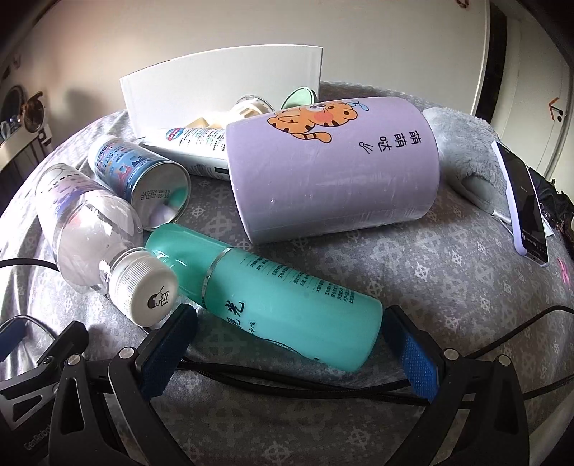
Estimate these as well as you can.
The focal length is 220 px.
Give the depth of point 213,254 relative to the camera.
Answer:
roughly 4.0 inches
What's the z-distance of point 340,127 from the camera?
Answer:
roughly 3.9 inches
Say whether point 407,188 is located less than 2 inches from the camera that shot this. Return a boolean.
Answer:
false
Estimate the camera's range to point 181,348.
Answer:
roughly 3.3 inches
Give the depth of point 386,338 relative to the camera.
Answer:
roughly 3.9 inches
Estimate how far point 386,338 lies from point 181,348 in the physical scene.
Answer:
roughly 4.0 inches
